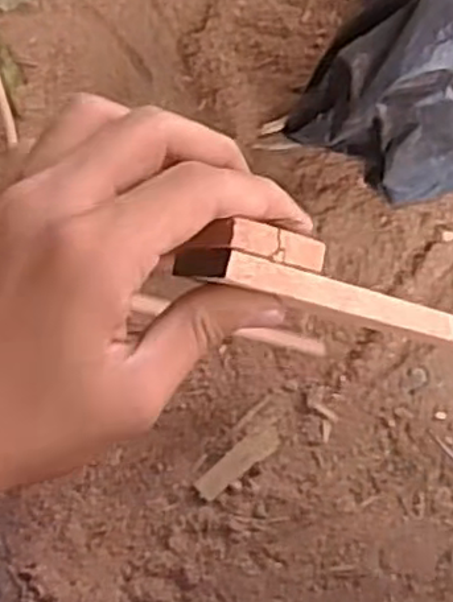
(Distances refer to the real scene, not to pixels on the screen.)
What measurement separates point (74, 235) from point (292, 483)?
0.506 m

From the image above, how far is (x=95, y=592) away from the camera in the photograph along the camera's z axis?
2.204 ft

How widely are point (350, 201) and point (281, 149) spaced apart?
0.084 metres

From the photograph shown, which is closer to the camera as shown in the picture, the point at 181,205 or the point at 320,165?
the point at 181,205

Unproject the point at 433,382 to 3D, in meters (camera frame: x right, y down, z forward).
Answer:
(0.178, 0.070, 0.706)

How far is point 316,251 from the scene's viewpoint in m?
0.263

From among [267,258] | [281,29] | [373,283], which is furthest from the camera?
[281,29]

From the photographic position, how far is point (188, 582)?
0.667 m

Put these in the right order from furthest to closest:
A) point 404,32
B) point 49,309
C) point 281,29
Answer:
point 281,29 → point 404,32 → point 49,309

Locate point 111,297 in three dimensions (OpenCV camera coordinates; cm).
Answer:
(-3.1, -0.1, 22.4)

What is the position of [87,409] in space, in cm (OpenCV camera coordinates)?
(-4.0, 3.1, 23.6)

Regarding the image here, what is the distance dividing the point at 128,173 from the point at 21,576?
1.747 feet

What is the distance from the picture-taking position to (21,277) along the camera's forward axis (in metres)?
0.217

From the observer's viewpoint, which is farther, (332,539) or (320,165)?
(320,165)

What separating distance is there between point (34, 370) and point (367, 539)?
505 mm

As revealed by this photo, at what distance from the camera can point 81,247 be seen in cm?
21.7

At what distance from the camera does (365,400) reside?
704 millimetres

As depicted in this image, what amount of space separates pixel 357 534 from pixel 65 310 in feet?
1.668

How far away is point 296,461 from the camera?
689 mm

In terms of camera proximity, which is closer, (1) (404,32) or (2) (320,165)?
(1) (404,32)

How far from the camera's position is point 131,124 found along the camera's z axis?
0.248m

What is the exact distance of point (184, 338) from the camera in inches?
9.98

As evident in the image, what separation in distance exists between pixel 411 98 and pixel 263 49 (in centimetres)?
22.0
